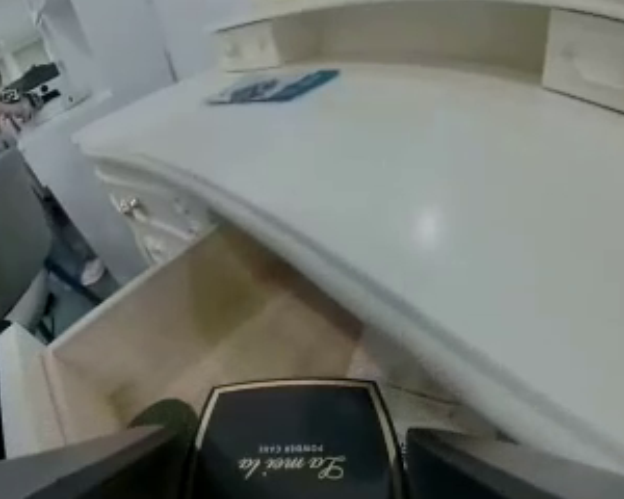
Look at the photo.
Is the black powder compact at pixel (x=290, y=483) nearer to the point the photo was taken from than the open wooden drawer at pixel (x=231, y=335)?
Yes
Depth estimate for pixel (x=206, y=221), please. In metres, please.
I'd estimate 0.294 m.
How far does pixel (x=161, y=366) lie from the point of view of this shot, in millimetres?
Maybe 245 mm.
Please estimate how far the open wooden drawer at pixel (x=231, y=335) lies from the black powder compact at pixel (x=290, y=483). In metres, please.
approx 0.187 m
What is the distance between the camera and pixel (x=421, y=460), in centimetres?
Looks like 8.9 cm.
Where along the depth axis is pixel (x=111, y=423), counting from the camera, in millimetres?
I'd say 198 mm.
